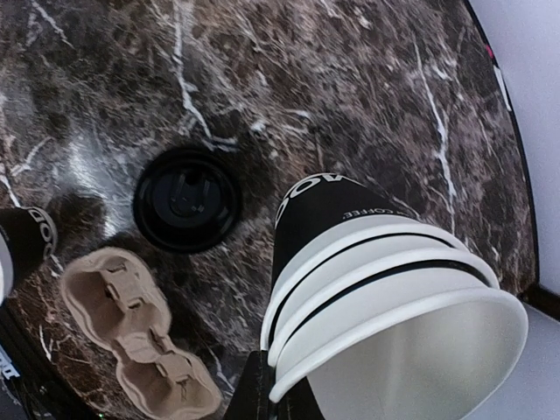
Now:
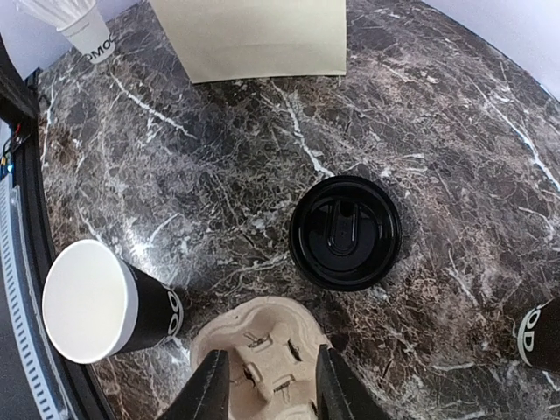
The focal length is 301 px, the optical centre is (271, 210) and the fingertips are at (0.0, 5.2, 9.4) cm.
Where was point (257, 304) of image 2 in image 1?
[106, 254]
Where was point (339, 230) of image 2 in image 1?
[182, 195]
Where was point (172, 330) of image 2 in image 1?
[48, 254]
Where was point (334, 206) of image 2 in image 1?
[181, 174]
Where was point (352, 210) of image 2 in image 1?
[198, 180]
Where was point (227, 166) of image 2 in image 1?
[98, 88]
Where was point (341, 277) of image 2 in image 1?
[178, 239]
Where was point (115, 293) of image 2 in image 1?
out of view
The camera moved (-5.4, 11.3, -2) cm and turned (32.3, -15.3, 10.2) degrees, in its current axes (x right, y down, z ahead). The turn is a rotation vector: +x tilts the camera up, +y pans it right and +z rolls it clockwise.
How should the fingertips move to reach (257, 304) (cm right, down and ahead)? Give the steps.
In image 1: (106, 254)
Lens distortion: significant, but it mostly cancels in the depth
With the camera's turn undone = (106, 254) rotated by (-32.3, 15.3, -10.2) degrees = (196, 480)
Shift in y = 480 - 304 = 176 px
Pixels from centre = 480 - 210 = 270 px
Depth = (focal length × move down - pixels from centre × move ahead) / shift = (301 × 11.3 - 270 × (-2)) / 176 = (3401.3 - (-540)) / 176 = 3941.3 / 176 = 22.4 cm
Right of the camera ≈ -1.1 cm
Down from the camera ≈ 7.3 cm
From the fingertips = (right, down, depth) - fingertips = (-1.1, 7.3, 22.4) - (0.0, 5.2, 9.4) = (-1.1, 2.1, 13.0) cm
Would closing now pinch that exact spot? no
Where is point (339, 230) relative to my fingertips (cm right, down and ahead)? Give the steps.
In image 1: (182, 195)
Lens distortion: small
With the camera's turn undone = (182, 195) rotated by (-32.3, 15.3, -10.2) degrees = (275, 388)
Shift in y = 388 - 230 = 158 px
Pixels from centre = 388 - 210 = 178 px
Depth = (focal length × move down - pixels from centre × move ahead) / shift = (301 × 11.3 - 178 × (-2)) / 158 = (3401.3 - (-356)) / 158 = 3757.3 / 158 = 23.8 cm
Right of the camera = (x - centre x) × depth / focal length = (339 - 271) × 23.8 / 301 = 5.4 cm
Down from the camera = (y - centre y) × depth / focal length = (230 - 210) × 23.8 / 301 = 1.6 cm
From the fingertips = (right, down, depth) - fingertips = (5.4, 1.6, 23.8) - (0.0, 5.2, 9.4) = (5.4, -3.6, 14.4) cm
Would closing now pinch that exact spot? no
